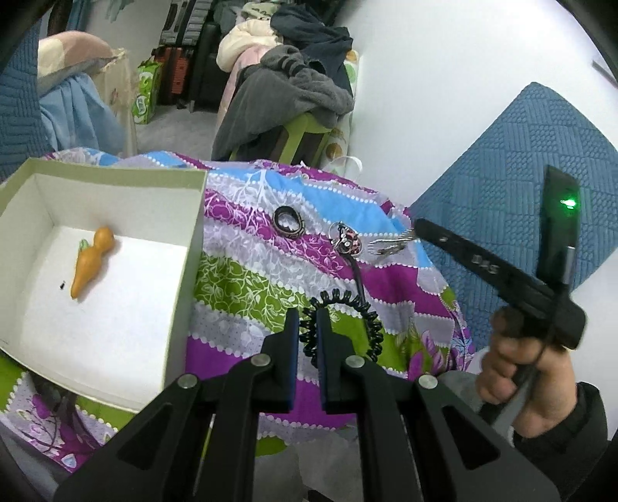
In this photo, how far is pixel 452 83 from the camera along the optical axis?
404mm

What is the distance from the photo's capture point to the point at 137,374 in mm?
151

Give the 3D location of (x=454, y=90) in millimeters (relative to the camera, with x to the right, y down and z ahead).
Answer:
(376, -417, 404)

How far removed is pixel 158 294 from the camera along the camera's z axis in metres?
0.20

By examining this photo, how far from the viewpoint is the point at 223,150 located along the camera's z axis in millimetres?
805

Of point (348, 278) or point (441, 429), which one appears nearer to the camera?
point (441, 429)

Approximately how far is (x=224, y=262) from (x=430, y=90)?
2.216 feet

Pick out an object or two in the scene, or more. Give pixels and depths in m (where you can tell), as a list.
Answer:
- blue quilted cushion [502,185]: 0.310 m
- striped floral cloth [247,286]: 0.246 m
- white open box [193,247]
- orange gourd-shaped pendant [93,267]
- dark patterned bangle [288,222]
- green stool [305,135]: 0.685 m

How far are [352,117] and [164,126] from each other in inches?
39.96

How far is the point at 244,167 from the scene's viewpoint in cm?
46.8

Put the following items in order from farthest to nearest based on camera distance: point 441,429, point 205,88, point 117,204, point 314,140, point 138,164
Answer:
point 205,88 > point 314,140 > point 138,164 > point 117,204 > point 441,429

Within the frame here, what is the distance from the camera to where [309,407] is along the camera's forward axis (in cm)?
19.8

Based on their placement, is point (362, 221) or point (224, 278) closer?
point (224, 278)

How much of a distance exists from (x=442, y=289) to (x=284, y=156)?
594 mm

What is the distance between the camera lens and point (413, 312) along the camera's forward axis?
0.971 ft

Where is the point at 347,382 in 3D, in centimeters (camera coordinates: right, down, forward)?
(1.4, 4.3, 7.1)

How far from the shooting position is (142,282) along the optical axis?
203 millimetres

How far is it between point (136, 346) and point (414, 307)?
1.101 ft
